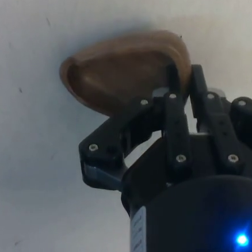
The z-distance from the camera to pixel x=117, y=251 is 50 centimetres.
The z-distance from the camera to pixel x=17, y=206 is 42 centimetres.
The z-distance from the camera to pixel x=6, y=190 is 40 centimetres.
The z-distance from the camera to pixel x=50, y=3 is 27 centimetres.
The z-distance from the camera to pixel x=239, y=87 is 32 centimetres.
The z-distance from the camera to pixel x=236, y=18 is 28 centimetres.
